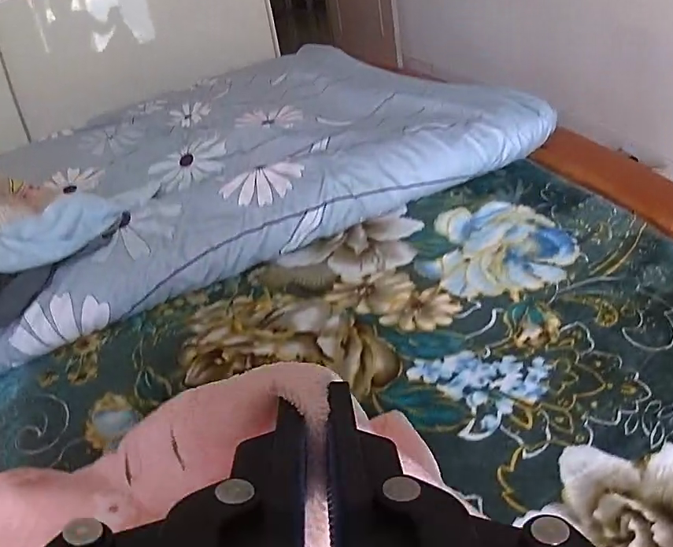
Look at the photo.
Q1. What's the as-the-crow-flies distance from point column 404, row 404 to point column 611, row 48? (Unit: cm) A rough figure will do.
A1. ~178 centimeters.

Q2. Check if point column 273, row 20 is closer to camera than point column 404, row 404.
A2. No.

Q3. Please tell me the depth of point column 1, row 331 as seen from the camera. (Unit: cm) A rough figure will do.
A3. ~51 centimeters.

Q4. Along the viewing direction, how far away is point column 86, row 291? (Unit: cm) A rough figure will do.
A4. ~55 centimeters.

